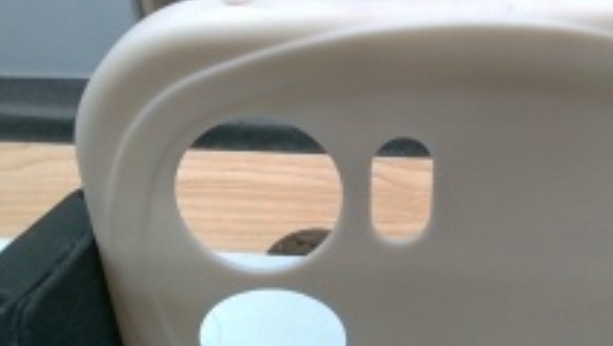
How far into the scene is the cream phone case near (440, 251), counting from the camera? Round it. Approximately 3 inches
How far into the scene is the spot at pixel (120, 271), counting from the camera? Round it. Approximately 3 inches
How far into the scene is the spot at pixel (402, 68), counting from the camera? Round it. Approximately 2 inches
